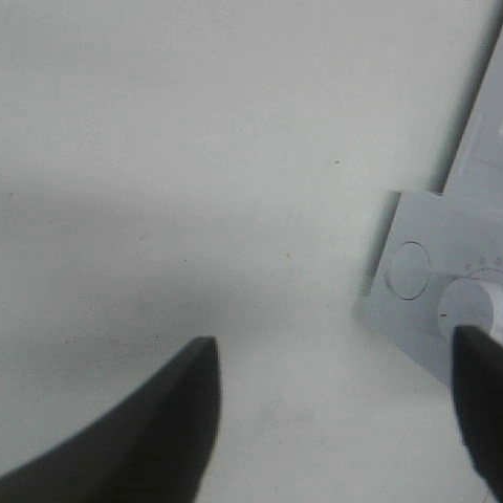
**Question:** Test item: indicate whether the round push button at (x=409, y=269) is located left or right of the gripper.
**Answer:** right

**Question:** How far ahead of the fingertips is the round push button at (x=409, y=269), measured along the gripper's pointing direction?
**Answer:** 0.187 meters

